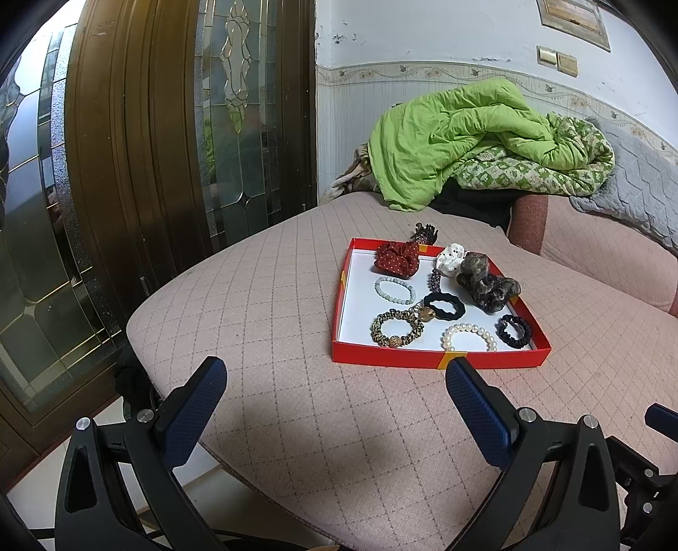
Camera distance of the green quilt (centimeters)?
62.5

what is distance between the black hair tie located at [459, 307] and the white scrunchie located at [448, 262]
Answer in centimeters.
10.8

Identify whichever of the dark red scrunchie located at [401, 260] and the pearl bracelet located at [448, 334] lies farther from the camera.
dark red scrunchie

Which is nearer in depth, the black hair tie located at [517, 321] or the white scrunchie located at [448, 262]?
black hair tie

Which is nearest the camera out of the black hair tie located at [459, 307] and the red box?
red box

